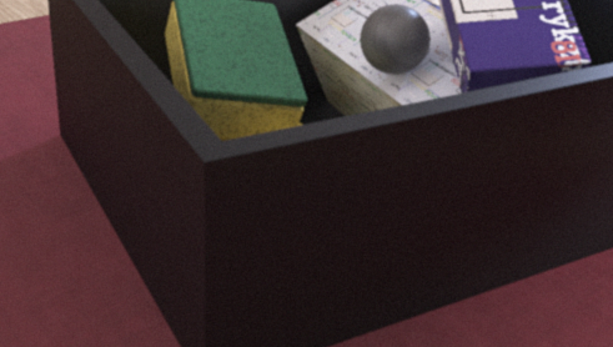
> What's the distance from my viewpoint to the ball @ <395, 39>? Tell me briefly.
Roughly 48.9 centimetres.
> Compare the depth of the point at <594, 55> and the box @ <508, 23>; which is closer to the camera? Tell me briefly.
The box @ <508, 23>, it seems.
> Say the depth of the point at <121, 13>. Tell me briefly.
Roughly 55.0 centimetres.
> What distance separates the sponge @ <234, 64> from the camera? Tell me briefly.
Maybe 49.1 centimetres.
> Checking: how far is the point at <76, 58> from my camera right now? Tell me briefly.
Looks like 49.5 centimetres.
